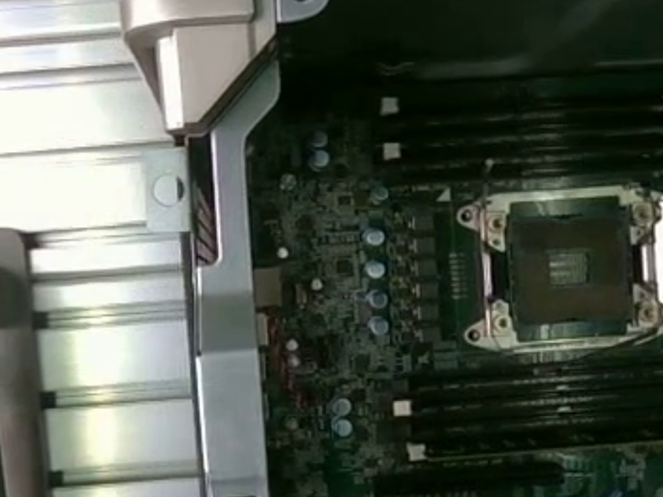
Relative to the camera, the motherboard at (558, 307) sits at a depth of 0.347 metres.
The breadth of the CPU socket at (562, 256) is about 0.082 metres.
